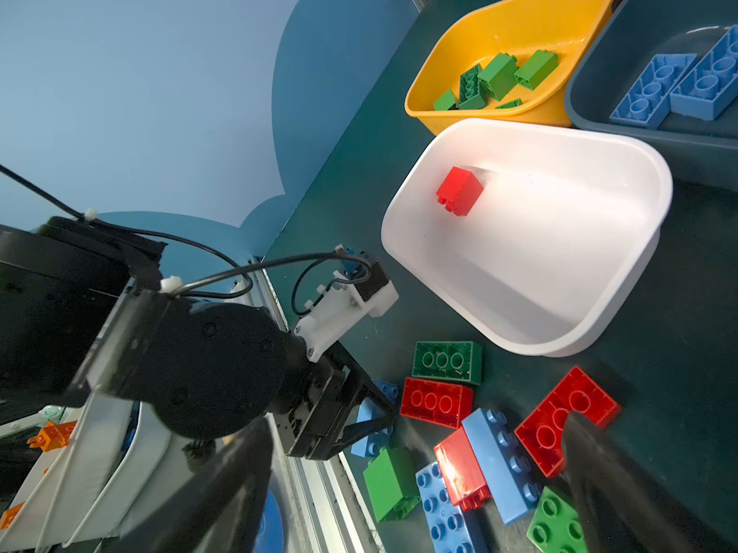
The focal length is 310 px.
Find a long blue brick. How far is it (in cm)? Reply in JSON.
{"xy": [505, 465], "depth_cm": 20.8}
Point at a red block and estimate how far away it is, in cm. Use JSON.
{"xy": [434, 402], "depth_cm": 27.9}
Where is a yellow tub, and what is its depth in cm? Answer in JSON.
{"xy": [517, 27], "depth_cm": 40.4}
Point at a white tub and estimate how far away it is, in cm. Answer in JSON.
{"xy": [535, 266], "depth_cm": 28.7}
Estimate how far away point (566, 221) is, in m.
0.285
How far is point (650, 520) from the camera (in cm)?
6.1
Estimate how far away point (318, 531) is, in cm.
32.0
